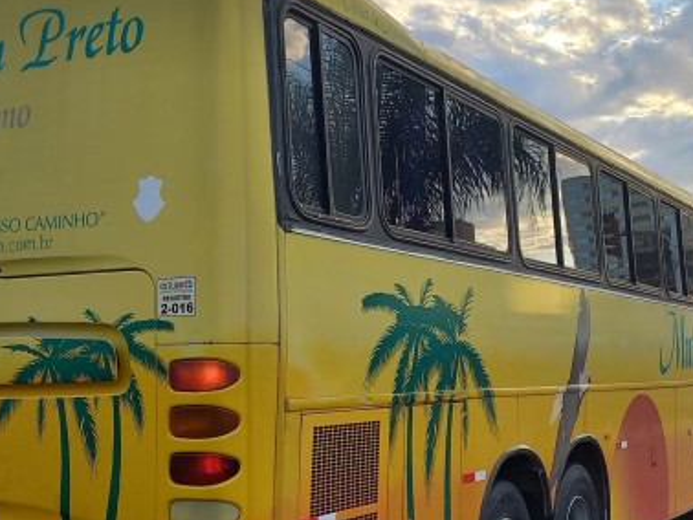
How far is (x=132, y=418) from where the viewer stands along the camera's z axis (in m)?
4.18

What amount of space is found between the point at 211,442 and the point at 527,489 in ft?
11.2

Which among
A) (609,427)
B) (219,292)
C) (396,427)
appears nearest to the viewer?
(219,292)

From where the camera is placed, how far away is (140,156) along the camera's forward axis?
4.35 m

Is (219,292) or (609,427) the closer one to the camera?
(219,292)

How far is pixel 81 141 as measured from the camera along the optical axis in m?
4.50

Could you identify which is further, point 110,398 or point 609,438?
point 609,438

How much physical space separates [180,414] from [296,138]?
134 centimetres

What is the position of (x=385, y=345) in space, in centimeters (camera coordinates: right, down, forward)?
(19, 41, 502)

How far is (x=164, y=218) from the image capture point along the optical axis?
13.9ft

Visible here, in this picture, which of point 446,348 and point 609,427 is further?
point 609,427

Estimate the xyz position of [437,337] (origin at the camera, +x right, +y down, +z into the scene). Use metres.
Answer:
(0.48, 0.42, 5.56)

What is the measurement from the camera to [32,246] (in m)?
4.51

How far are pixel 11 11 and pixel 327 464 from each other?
257 cm

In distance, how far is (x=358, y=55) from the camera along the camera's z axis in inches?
203

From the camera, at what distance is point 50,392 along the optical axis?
4391 millimetres

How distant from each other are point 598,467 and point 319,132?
4.54 metres

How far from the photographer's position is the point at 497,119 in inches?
268

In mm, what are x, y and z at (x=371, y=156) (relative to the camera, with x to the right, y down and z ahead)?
(120, -512, 5175)

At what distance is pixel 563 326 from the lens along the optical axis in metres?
7.42

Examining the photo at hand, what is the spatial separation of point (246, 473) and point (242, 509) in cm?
14

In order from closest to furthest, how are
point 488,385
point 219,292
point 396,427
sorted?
point 219,292 < point 396,427 < point 488,385

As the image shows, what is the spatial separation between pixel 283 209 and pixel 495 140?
108 inches
